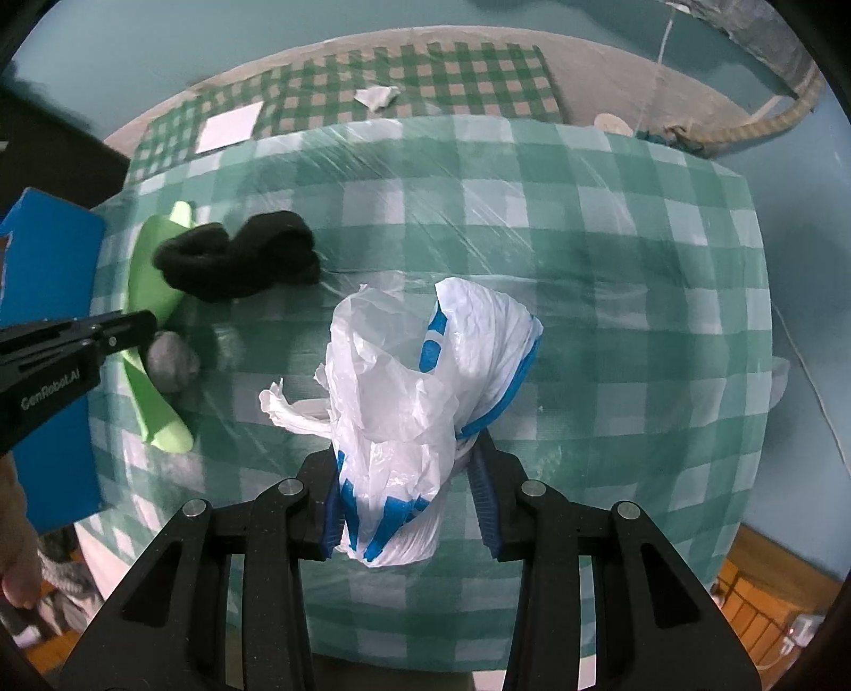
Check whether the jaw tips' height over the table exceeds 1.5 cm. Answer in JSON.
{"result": true}
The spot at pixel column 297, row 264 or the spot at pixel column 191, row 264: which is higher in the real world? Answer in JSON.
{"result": "spot at pixel column 191, row 264"}
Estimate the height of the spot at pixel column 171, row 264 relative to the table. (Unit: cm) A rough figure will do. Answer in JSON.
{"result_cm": 5}
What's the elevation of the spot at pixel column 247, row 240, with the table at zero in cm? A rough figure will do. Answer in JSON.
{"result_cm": 4}
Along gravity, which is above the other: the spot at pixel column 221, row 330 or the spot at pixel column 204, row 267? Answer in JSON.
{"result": "spot at pixel column 204, row 267"}
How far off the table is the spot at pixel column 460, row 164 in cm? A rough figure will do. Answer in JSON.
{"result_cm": 0}
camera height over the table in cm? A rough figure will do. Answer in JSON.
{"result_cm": 17}
